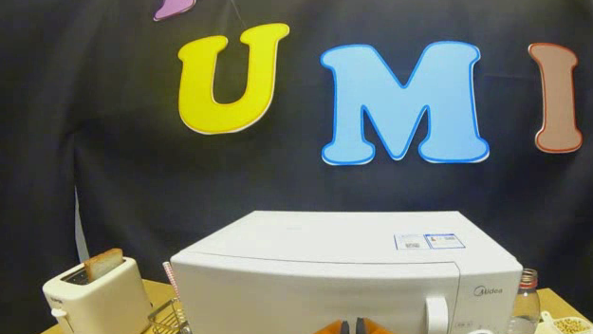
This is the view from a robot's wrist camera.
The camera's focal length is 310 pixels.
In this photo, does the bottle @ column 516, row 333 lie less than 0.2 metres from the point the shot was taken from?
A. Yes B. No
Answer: B. No
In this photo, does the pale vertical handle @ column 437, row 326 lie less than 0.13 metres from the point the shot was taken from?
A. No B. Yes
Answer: A. No
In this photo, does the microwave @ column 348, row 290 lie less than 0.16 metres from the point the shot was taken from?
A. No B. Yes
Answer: A. No
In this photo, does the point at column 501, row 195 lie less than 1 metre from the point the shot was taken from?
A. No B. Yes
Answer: B. Yes
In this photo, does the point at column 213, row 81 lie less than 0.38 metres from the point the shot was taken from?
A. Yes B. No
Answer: B. No
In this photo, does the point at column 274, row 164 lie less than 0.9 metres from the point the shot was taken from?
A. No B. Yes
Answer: B. Yes
